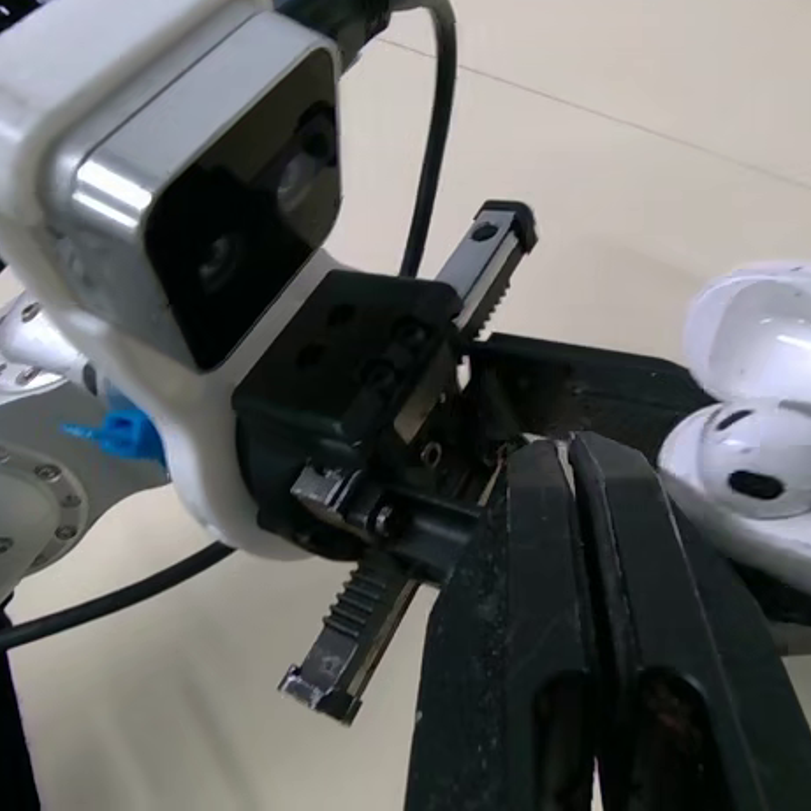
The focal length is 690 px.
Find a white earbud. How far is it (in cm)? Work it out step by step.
Position in the image: (771, 463)
Edges: (771, 401), (771, 518)
Span in the image = 518 - 401 = 117 px
Real span ~ 1.4 cm
Distance from the camera = focal length * real span / span in the image = 690 * 1.4 / 117 = 8.3 cm
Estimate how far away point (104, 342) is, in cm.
10.1
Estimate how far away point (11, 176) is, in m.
0.075
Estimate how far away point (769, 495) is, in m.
0.082
